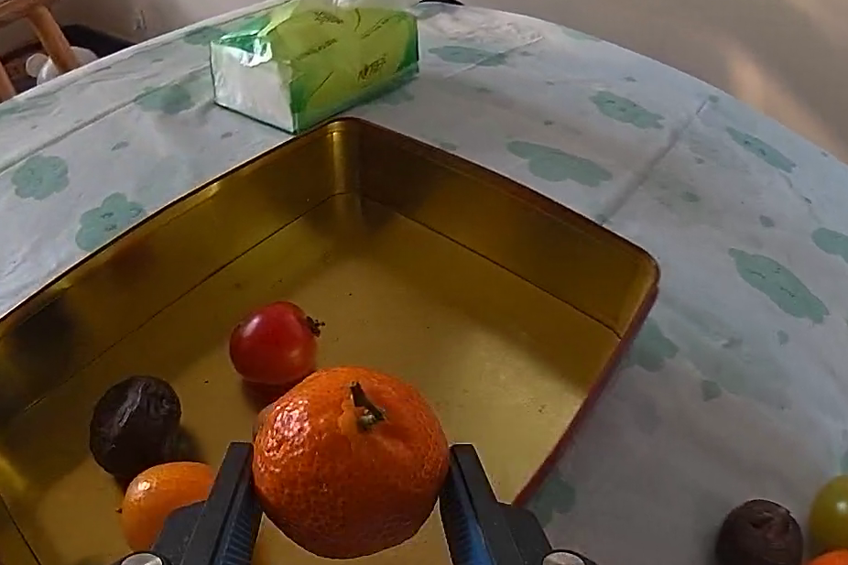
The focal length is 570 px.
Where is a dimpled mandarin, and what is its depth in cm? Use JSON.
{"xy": [352, 461], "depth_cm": 9.8}
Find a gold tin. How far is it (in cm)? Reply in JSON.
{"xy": [620, 279], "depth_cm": 21.4}
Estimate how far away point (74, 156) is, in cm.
36.3
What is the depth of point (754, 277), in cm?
25.8
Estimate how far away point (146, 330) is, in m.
0.244
